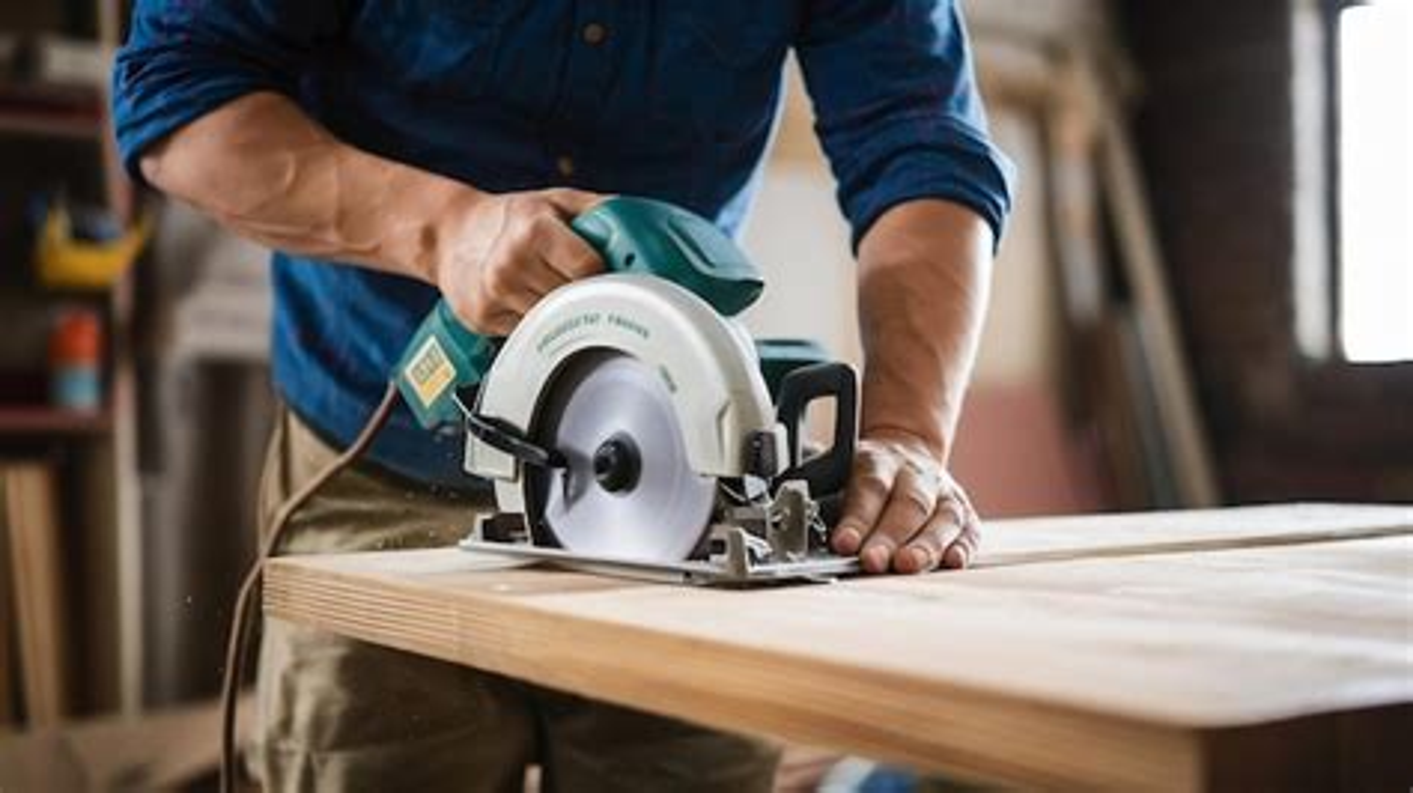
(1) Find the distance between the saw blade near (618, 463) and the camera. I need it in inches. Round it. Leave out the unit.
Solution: 63
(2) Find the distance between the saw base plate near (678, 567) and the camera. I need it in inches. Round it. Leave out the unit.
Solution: 61
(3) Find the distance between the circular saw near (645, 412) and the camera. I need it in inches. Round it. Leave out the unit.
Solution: 62
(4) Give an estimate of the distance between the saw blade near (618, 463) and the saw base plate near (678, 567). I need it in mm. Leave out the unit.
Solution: 94
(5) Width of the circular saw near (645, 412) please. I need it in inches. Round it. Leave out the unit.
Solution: 9
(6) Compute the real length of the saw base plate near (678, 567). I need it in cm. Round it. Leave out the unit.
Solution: 26
